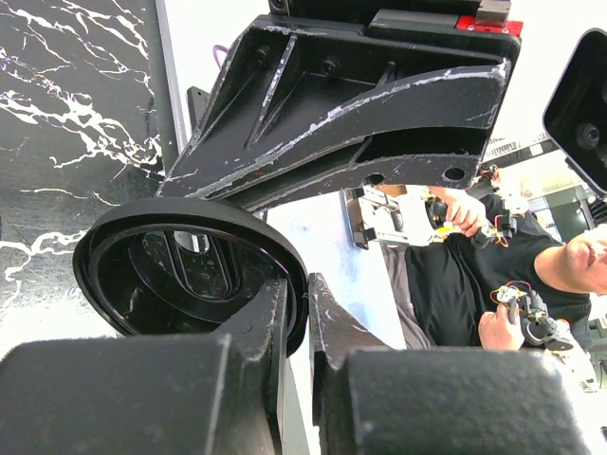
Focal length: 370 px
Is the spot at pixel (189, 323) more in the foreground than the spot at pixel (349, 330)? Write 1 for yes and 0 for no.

0

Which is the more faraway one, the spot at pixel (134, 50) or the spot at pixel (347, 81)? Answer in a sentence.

From the camera's viewpoint, the farther of the spot at pixel (134, 50) and the spot at pixel (347, 81) is the spot at pixel (134, 50).

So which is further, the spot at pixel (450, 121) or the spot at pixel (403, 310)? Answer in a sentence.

Between the spot at pixel (450, 121) and the spot at pixel (403, 310), the more distant from the lens is the spot at pixel (403, 310).

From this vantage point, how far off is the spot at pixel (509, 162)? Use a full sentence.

The camera's distance to the spot at pixel (509, 162) comes out to 3724 millimeters.

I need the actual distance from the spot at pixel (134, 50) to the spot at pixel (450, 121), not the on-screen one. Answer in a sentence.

The 3D distance between the spot at pixel (134, 50) and the spot at pixel (450, 121) comes to 461 millimeters.

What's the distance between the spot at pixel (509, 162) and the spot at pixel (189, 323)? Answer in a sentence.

From the spot at pixel (509, 162) to the spot at pixel (189, 323) it is 4213 millimeters.

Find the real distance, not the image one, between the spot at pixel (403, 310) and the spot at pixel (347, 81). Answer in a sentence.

The 3D distance between the spot at pixel (403, 310) and the spot at pixel (347, 81) comes to 1047 millimeters.

